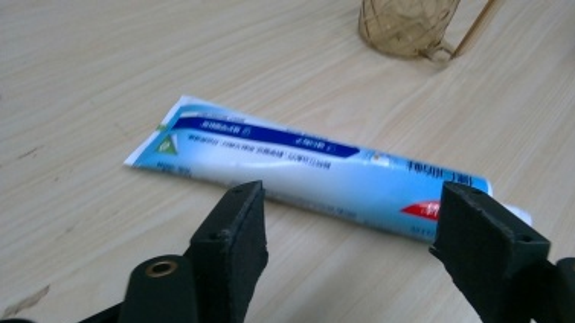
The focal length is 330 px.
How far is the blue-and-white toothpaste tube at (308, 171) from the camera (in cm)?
17.0
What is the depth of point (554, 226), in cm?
19.4
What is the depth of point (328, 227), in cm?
17.6
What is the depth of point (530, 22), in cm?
34.3
